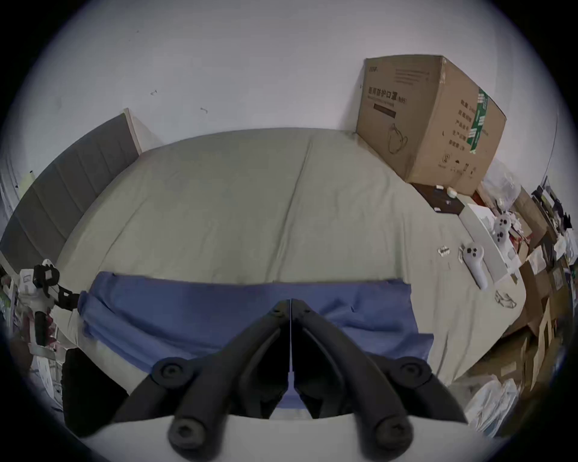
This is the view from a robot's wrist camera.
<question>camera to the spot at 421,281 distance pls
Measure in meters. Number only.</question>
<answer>0.264</answer>
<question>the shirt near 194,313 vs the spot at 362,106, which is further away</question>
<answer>spot at 362,106</answer>
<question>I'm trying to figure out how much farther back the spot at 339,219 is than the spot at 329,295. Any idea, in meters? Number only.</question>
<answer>0.119</answer>
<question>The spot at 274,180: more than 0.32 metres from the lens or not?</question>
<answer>Yes.</answer>
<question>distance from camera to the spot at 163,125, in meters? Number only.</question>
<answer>0.778</answer>
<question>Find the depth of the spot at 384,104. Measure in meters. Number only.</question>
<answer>0.558</answer>
